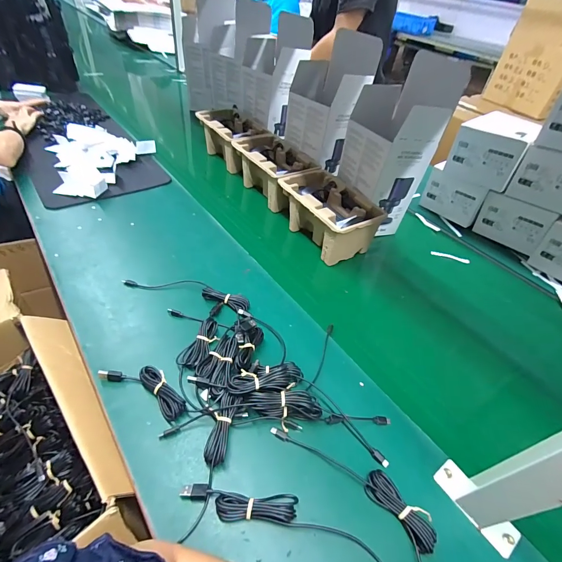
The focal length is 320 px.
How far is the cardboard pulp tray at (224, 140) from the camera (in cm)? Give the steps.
Opposite edges: (195, 113), (271, 134)
True size ≈ 23.9 cm
Apparent size = sqrt((271 - 195)^2 + (134 - 113)^2) = 79 px
Depth = focal length * true size / apparent size = 320 * 23.9 / 79 = 96.8 cm
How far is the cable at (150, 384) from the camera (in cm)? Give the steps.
Opposite edges: (99, 370), (176, 421)
True size ≈ 13.0 cm
Apparent size = sqrt((176 - 99)^2 + (421 - 370)^2) = 92 px
Depth = focal length * true size / apparent size = 320 * 13.0 / 92 = 45.2 cm
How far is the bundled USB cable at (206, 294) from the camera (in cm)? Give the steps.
Opposite edges: (125, 280), (249, 309)
True size ≈ 23.9 cm
Apparent size = sqrt((249 - 125)^2 + (309 - 280)^2) = 127 px
Depth = focal length * true size / apparent size = 320 * 23.9 / 127 = 60.2 cm
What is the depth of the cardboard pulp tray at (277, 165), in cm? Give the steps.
Opposite edges: (231, 143), (320, 168)
True size ≈ 25.0 cm
Apparent size = sqrt((320 - 231)^2 + (168 - 143)^2) = 92 px
Depth = focal length * true size / apparent size = 320 * 25.0 / 92 = 87.0 cm
